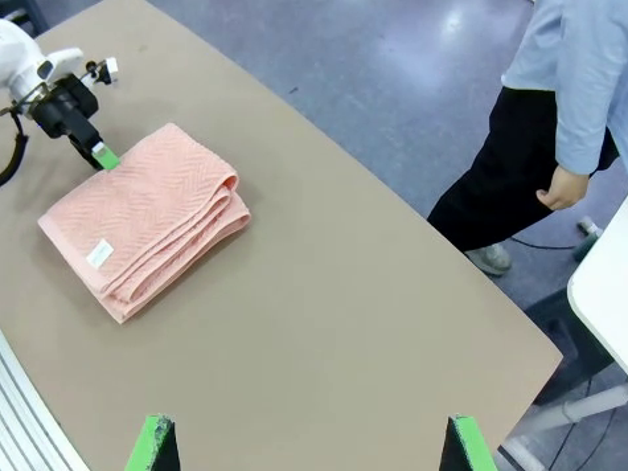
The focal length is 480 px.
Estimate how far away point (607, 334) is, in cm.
68.1
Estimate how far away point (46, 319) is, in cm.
63.0
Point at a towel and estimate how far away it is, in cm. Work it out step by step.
Position in the image: (142, 220)
Endpoints: (77, 273), (221, 159)
Size in the image = √((221 − 77)² + (273 − 159)²) = 184 px
True size ≈ 25.5 cm
Distance from the camera = focal length × true size ÷ size in the image = 480 × 25.5 ÷ 184 = 66.5 cm
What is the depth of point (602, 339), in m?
0.68
